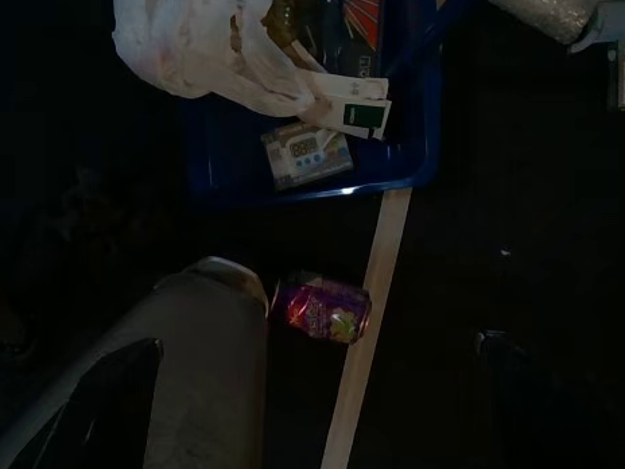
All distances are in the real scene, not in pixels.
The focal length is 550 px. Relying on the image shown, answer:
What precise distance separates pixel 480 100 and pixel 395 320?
0.882ft

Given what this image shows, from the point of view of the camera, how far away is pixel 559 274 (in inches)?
25.25

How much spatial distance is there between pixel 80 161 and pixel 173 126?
120mm

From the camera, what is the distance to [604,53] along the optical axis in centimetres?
62.9

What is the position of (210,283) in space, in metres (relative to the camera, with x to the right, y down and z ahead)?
(-0.049, 0.023, 0.254)

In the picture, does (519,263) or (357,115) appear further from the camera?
(519,263)

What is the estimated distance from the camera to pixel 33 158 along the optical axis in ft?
2.055

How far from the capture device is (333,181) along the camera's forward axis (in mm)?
597

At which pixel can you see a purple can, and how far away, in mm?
[321,310], 579 mm

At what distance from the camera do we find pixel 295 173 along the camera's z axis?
1.923 feet

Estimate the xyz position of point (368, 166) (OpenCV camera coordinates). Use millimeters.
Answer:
(61, -76, 607)

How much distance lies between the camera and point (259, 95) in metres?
0.509

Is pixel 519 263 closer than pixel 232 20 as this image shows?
No

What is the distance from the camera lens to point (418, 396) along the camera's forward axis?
2.107 ft

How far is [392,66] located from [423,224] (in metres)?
0.182

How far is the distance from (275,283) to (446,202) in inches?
8.60

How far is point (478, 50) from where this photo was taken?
62.6 cm

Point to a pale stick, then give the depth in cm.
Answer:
(361,359), 63.6 cm
